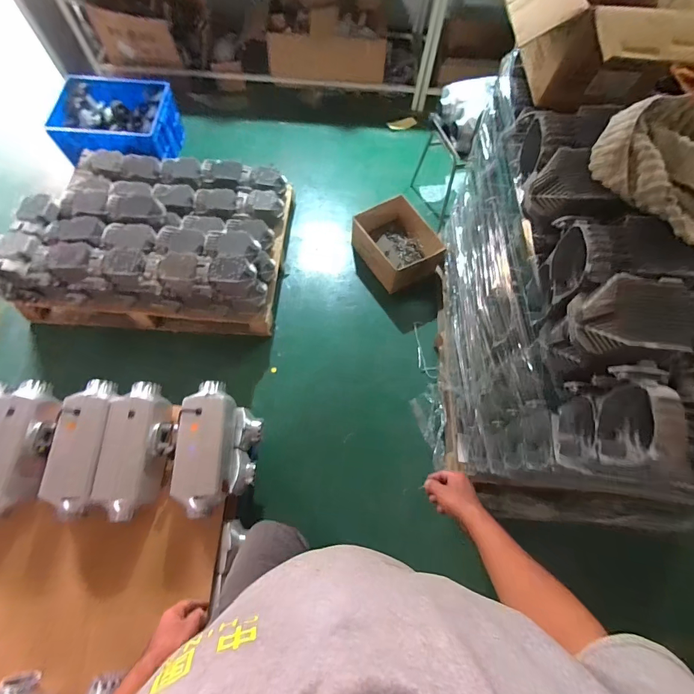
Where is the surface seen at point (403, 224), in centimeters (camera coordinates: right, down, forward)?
(28.6, -61.9, 178.8)

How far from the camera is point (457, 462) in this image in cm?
137.2

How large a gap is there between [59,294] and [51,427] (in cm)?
66.5

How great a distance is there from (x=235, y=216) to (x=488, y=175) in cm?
113.1

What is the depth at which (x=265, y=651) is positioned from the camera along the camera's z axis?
0.23 meters

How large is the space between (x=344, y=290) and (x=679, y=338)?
1.39m

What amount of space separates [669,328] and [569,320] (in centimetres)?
12.8

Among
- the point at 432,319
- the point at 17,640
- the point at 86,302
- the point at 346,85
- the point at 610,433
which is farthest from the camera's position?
the point at 346,85

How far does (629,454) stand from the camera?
0.54m

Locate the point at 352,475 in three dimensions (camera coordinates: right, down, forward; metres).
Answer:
(0.023, 0.584, 1.608)

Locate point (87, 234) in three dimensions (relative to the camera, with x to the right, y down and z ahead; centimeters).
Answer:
(-102.8, -44.4, 140.7)

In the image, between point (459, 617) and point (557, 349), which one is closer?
point (459, 617)

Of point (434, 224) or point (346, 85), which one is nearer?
point (434, 224)

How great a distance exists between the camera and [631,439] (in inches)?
21.27

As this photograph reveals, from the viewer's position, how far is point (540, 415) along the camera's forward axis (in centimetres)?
71.8

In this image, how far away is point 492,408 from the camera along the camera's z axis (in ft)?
3.12

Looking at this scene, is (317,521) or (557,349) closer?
(557,349)

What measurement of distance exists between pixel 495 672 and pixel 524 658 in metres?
0.03

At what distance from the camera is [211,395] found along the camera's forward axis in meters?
1.11

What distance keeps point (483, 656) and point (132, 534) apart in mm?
1173

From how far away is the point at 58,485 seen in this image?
100.2 centimetres

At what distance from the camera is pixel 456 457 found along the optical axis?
4.540 feet

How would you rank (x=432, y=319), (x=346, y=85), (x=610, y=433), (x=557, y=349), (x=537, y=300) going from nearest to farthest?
(x=610, y=433) < (x=557, y=349) < (x=537, y=300) < (x=432, y=319) < (x=346, y=85)
